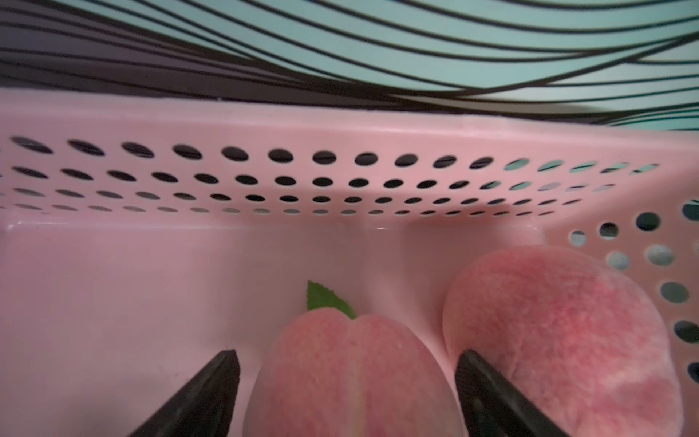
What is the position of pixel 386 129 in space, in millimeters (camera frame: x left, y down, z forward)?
(-13, -27, 75)

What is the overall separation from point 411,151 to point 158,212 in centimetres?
12.1

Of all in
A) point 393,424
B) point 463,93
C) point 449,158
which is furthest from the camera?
point 463,93

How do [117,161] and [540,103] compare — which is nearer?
[117,161]

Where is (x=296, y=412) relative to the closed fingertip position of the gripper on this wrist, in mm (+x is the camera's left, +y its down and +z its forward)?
(13, -1, -28)

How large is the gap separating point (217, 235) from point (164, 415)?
0.275 ft

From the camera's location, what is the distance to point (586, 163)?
94mm

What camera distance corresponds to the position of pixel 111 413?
109 millimetres

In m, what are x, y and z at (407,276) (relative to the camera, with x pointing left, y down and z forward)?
(-0.036, 0.028, 0.139)

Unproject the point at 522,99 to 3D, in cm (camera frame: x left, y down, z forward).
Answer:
(-8.6, -5.6, 11.9)

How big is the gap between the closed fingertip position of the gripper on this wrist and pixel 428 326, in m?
0.060

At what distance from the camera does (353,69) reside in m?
0.108

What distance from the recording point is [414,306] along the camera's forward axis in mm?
135

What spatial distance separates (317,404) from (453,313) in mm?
74

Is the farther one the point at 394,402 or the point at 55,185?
the point at 55,185

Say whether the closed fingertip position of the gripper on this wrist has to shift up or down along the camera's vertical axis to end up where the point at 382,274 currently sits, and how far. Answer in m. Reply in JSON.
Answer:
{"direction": "up", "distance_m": 0.023}

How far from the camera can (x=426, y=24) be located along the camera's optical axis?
91 millimetres

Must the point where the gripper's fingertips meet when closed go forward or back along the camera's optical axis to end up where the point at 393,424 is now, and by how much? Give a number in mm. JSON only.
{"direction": "back", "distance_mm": 29}

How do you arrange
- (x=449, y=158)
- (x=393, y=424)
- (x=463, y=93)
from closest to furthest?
1. (x=393, y=424)
2. (x=449, y=158)
3. (x=463, y=93)

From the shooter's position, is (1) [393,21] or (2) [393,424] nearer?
(2) [393,424]

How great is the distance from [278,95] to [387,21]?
0.191 ft

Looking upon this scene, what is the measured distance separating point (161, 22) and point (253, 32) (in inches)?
1.37

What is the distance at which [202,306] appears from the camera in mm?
124

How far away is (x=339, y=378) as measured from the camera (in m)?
0.072

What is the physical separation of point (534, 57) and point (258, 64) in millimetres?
117

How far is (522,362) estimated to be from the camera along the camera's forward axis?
0.081m

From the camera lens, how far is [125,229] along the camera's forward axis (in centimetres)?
12.9
